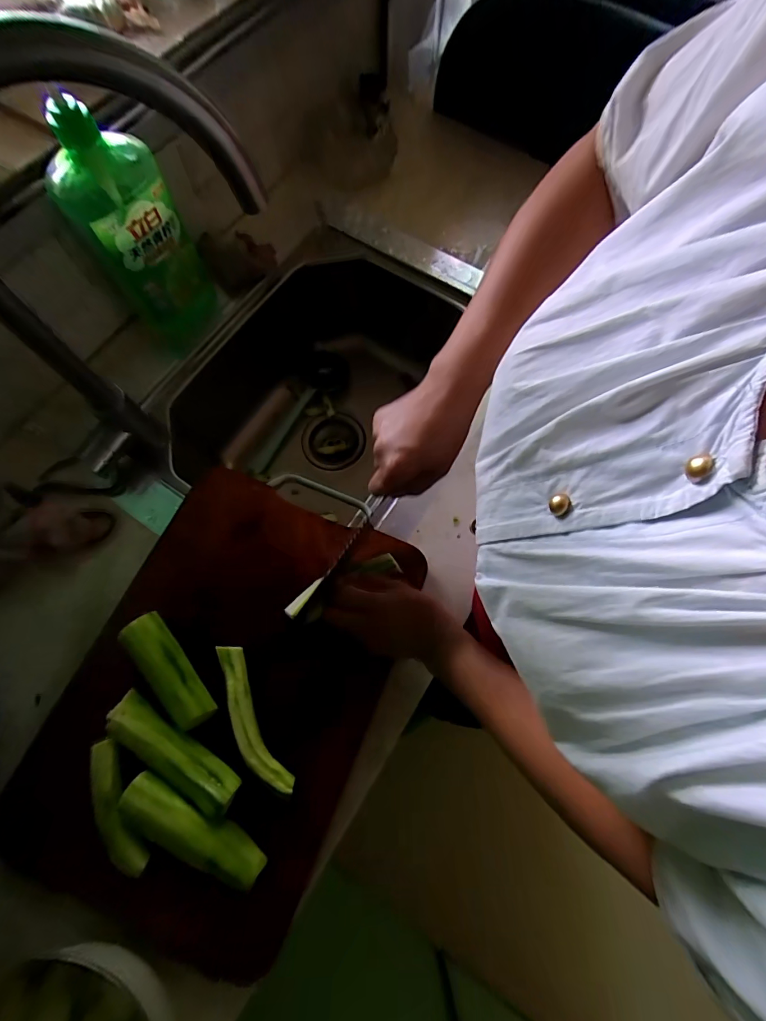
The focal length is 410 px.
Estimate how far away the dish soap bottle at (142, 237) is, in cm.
47.8
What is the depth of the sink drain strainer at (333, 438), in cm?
73.2
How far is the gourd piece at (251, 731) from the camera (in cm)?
38.7
